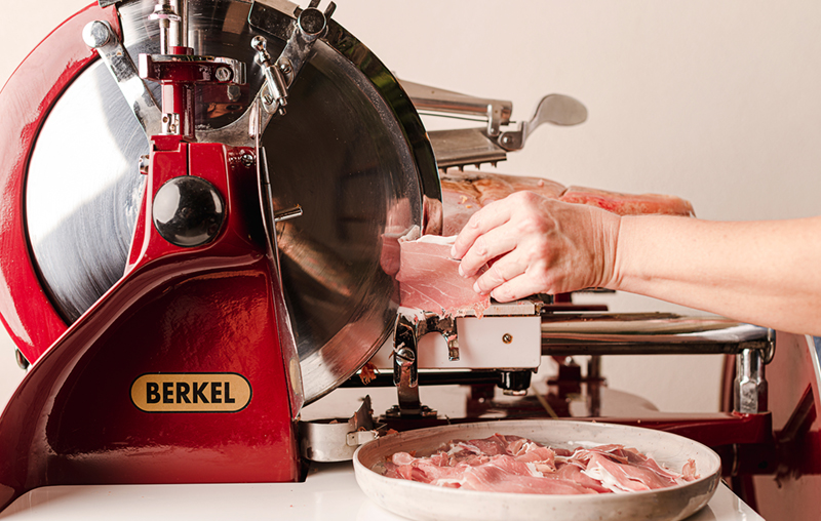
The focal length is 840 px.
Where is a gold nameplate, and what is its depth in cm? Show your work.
Location: (191, 392)
Opposite edges: (131, 393), (250, 392)
Apparent span = sqrt((250 - 131)^2 + (393 - 392)^2) = 119 px
Physical span ≈ 8.1 cm
Depth = focal length * physical span / apparent span = 840 * 8.1 / 119 = 57.2 cm
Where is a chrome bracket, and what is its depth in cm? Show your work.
Location: (496, 126)
Opposite edges: (420, 112), (586, 118)
Apparent span = sqrt((586 - 420)^2 + (118 - 112)^2) = 166 px
Physical span ≈ 16.7 cm
Depth = focal length * physical span / apparent span = 840 * 16.7 / 166 = 84.5 cm
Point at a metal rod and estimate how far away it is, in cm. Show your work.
Location: (651, 335)
Opposite edges: (542, 333), (772, 339)
Apparent span = sqrt((772 - 542)^2 + (339 - 333)^2) = 230 px
Physical span ≈ 19.0 cm
Depth = focal length * physical span / apparent span = 840 * 19.0 / 230 = 69.4 cm
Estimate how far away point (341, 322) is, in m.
0.607
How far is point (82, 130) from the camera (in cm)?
55.9
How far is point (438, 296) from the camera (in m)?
0.605
